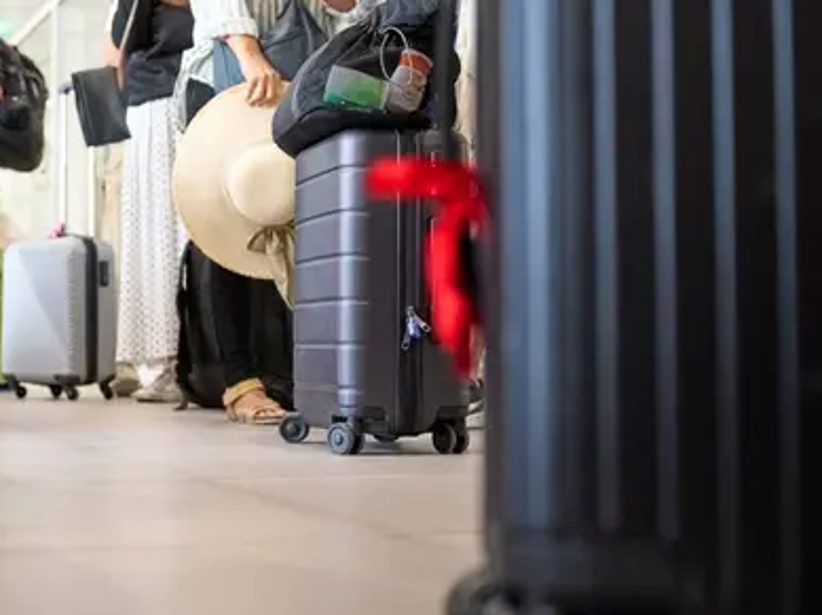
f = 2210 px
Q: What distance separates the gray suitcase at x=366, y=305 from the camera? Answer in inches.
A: 163.8in
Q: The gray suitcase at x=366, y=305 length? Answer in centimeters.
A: 58.6cm
